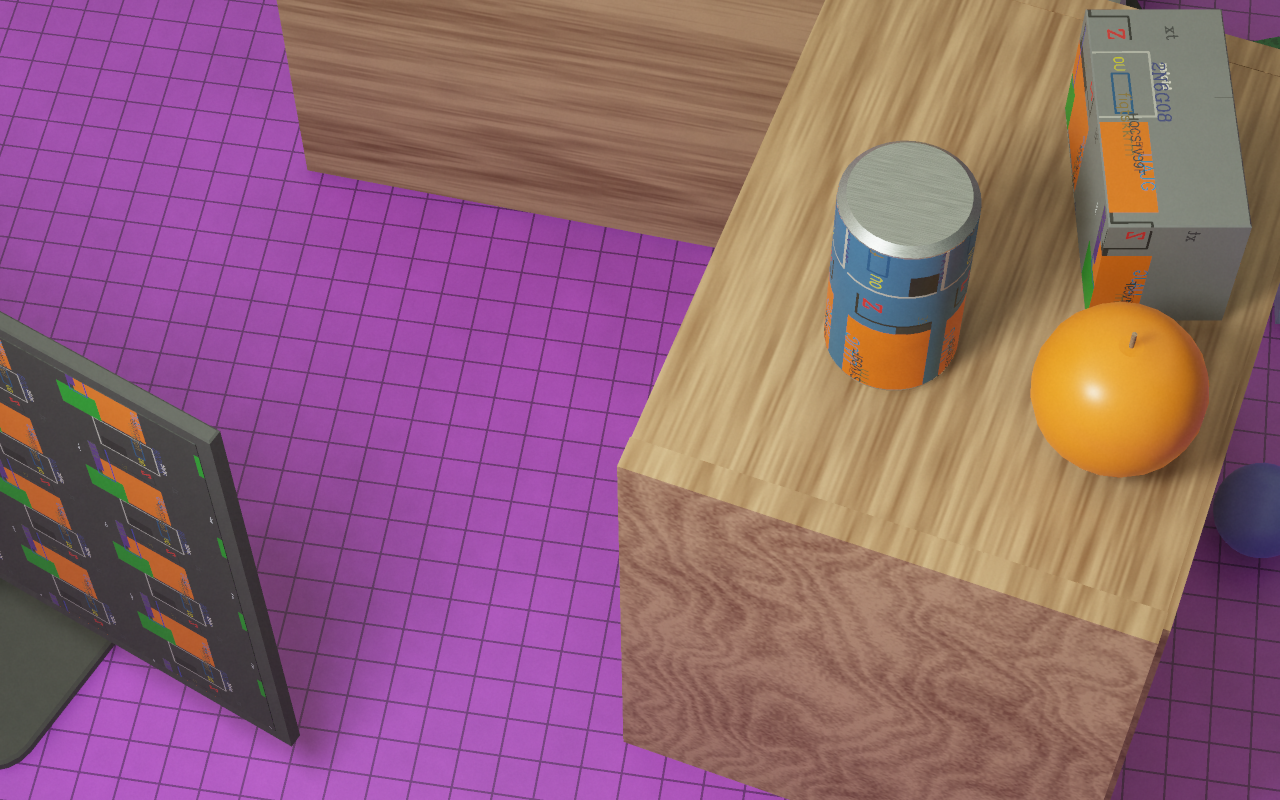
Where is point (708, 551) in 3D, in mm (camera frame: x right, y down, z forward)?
(34, 75, 1362)

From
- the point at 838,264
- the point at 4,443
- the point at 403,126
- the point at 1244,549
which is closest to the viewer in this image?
the point at 838,264

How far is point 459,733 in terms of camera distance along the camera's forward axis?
1600mm

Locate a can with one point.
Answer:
(900, 264)

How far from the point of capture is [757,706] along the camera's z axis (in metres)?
1.490

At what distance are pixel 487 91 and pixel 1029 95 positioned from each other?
0.387 m

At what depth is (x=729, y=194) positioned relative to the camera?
5.642ft

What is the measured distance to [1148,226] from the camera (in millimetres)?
1297

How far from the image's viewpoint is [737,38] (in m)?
1.588

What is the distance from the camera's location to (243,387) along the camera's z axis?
172.3 centimetres

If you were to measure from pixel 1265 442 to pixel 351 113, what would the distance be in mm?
605

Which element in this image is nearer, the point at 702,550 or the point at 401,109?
the point at 702,550

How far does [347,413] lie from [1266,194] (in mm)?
598

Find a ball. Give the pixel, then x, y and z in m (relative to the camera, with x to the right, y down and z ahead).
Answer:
(1250, 510), at (0.357, 0.065, 1.616)

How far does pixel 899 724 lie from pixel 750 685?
0.083m

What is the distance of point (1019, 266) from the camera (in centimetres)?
138.4

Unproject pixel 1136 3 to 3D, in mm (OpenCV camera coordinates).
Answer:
(330, -264, 1837)

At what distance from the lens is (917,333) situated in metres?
1.299

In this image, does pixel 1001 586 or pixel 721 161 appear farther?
pixel 721 161
